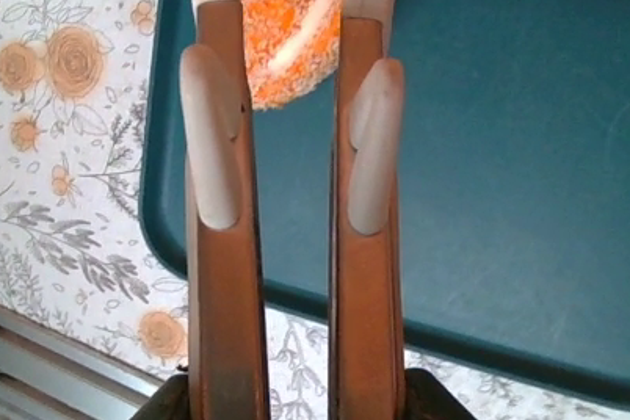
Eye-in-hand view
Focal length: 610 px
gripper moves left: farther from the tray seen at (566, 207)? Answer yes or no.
Yes.
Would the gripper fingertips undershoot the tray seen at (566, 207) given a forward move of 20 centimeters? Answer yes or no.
No.
